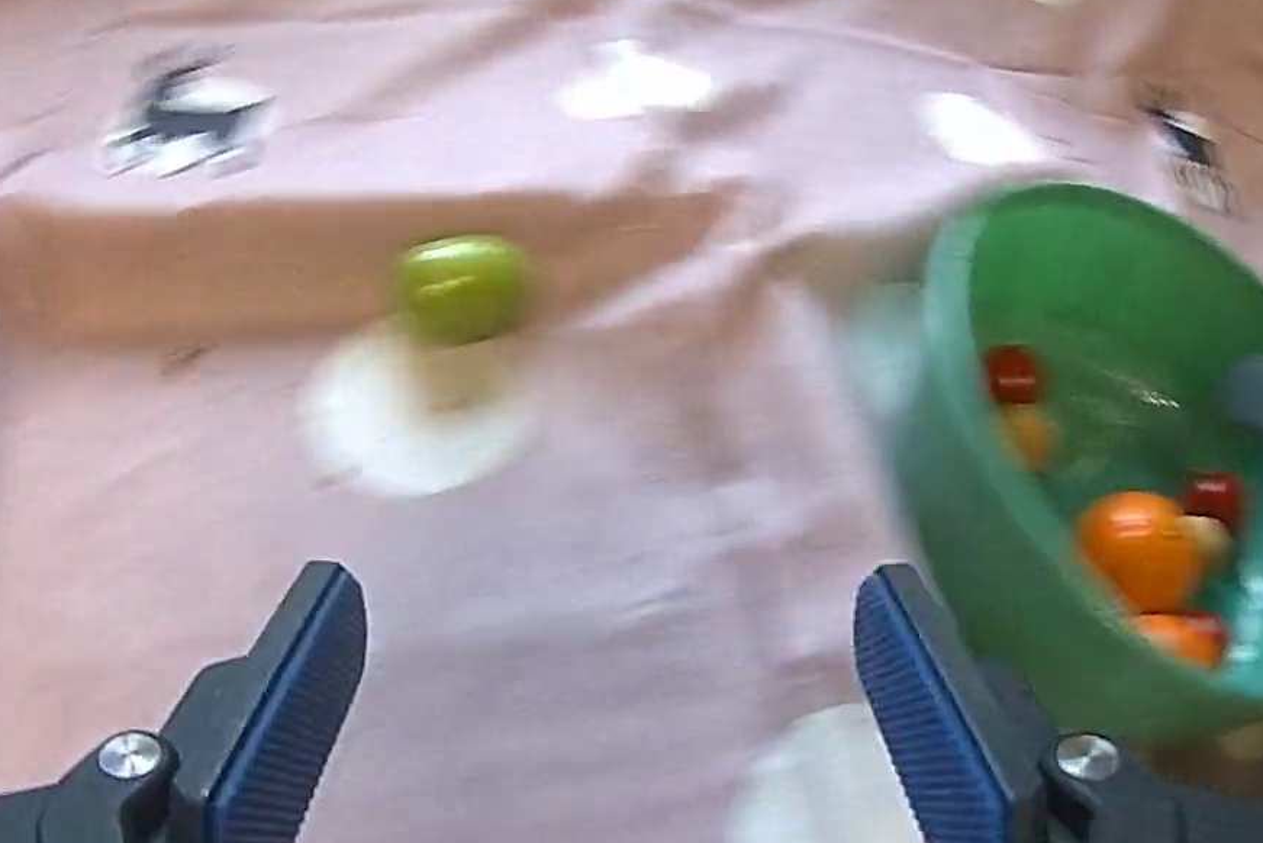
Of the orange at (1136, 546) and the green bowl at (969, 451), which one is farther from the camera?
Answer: Out of the green bowl at (969, 451) and the orange at (1136, 546), the one further from the camera is the orange.
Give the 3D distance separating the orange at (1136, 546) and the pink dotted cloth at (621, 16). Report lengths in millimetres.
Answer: The segment joining the orange at (1136, 546) and the pink dotted cloth at (621, 16) has a length of 328 mm.
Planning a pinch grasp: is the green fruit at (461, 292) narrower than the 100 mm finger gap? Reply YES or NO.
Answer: YES
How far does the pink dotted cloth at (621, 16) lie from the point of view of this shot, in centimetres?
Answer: Seen from the camera, the pink dotted cloth at (621, 16) lies at a depth of 41.6 cm.
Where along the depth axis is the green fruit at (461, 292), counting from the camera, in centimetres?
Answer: The green fruit at (461, 292) is at a depth of 27.5 cm.
